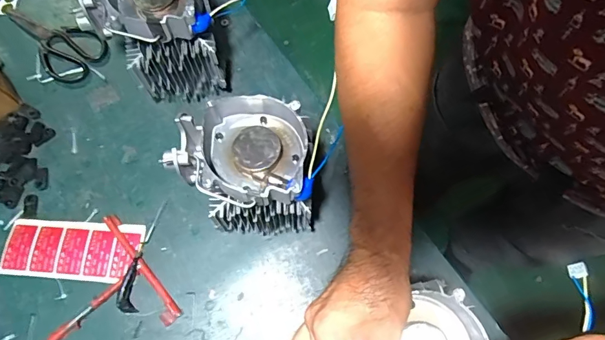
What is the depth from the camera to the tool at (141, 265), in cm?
58.6
